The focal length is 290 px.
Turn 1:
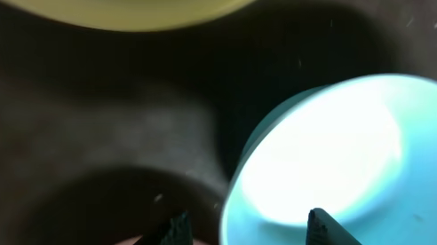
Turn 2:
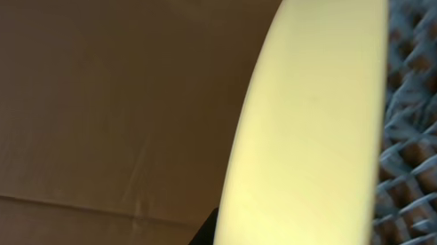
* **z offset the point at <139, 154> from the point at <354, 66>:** 0.460m
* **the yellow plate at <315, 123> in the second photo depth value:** 0.067m
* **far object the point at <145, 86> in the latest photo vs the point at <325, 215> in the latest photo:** the point at <145, 86> in the latest photo
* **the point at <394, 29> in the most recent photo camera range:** 0.429m
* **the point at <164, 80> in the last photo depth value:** 0.531m
